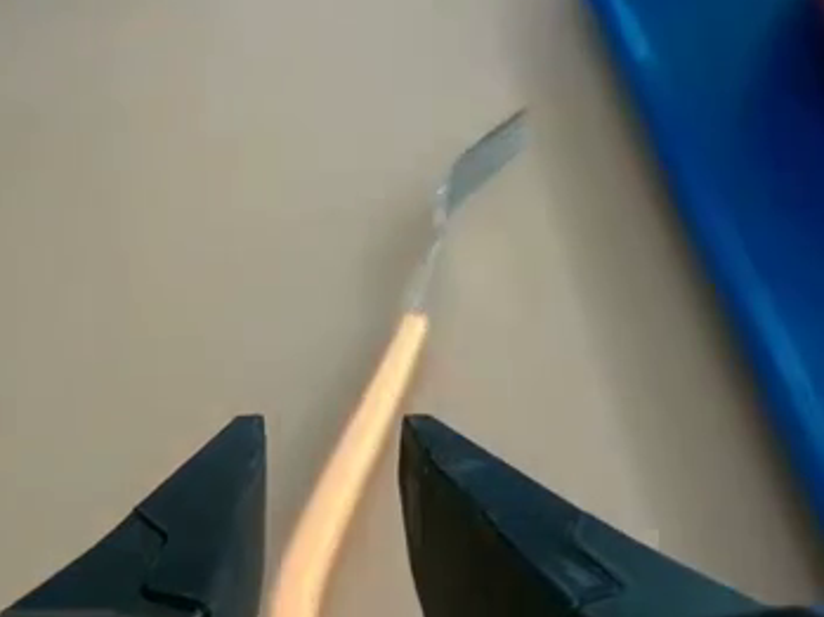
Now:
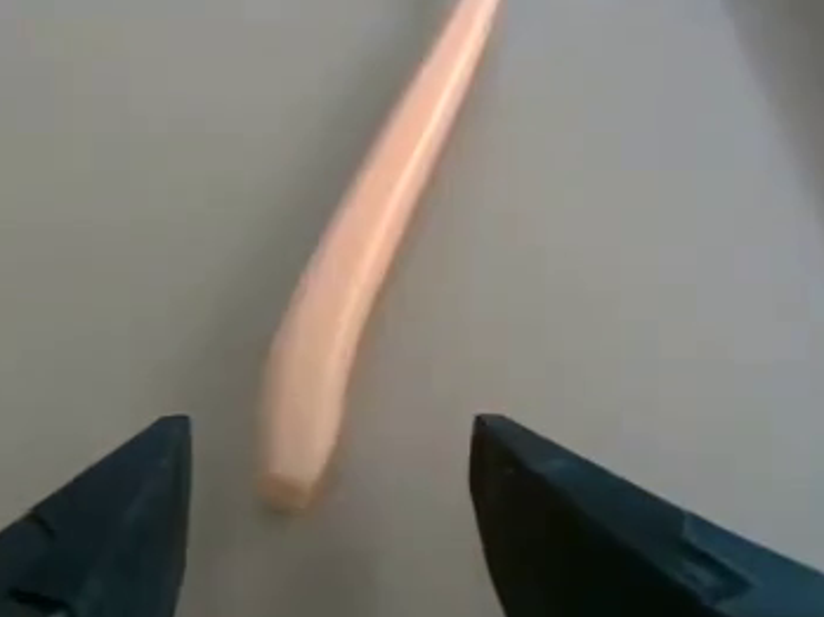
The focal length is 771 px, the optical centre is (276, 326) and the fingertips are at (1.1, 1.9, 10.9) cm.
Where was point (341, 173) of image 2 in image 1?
[326, 449]
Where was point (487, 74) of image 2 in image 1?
[420, 382]
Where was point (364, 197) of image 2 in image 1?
[339, 462]
